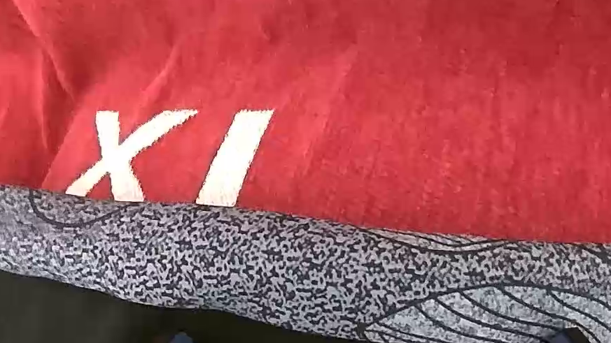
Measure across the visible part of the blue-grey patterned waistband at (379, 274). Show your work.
Actual size ~ 2.9 cm
Endpoints: (372, 341), (385, 230)
Size in pixels = sqrt((385 - 372)**2 + (341 - 230)**2) = 112 px
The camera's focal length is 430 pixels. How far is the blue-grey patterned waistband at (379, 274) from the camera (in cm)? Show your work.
Distance from the camera = focal length * actual size / size in pixels = 430 * 2.9 / 112 = 11.1 cm
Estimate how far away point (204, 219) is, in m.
0.115
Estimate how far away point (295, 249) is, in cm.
11.1
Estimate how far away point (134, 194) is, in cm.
13.2
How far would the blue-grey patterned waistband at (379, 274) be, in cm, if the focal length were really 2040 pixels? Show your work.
Distance from the camera = focal length * actual size / size in pixels = 2040 * 2.9 / 112 = 52.8 cm
